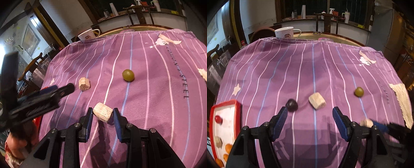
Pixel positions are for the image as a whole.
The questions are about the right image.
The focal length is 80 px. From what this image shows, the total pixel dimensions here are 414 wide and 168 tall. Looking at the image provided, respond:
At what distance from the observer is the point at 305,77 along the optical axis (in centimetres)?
22.3

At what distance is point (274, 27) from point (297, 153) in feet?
5.523

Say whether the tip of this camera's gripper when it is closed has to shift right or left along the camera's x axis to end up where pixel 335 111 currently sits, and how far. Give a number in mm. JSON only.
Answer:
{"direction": "right", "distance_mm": 35}

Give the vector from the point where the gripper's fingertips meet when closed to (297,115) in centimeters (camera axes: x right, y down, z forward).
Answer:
(-2.6, 2.7, 3.1)

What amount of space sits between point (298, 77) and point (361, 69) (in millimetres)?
235

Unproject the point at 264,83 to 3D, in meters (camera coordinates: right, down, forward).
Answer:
(-0.133, -0.009, 0.207)

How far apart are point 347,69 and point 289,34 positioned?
12.32 inches

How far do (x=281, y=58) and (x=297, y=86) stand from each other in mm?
173

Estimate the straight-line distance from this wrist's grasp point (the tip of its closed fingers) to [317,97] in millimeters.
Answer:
40

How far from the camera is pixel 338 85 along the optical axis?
20.3 cm

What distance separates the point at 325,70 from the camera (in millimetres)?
234

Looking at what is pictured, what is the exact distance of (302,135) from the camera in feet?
0.443

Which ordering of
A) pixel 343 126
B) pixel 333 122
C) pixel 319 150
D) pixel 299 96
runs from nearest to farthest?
pixel 343 126 < pixel 319 150 < pixel 333 122 < pixel 299 96

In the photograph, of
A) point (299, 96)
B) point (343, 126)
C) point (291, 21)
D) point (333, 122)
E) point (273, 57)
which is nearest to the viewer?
point (343, 126)

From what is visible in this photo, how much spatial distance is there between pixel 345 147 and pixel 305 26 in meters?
1.587

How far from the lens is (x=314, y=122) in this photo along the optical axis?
0.152 m

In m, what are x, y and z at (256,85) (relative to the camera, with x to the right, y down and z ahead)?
(-0.167, -0.004, 0.205)

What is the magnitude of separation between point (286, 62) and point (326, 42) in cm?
26.4

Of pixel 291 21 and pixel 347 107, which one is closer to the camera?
pixel 347 107

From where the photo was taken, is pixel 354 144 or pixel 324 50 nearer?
pixel 354 144

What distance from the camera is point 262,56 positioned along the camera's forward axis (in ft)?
0.955

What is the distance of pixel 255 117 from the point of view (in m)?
0.150

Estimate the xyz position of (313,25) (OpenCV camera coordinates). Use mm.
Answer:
(67, -1100, 1110)

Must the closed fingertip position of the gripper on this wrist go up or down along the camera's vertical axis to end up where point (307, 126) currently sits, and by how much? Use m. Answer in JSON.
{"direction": "down", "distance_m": 0.044}

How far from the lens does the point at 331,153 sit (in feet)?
0.362

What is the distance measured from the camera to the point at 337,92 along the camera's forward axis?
0.633ft

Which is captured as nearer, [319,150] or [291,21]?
[319,150]
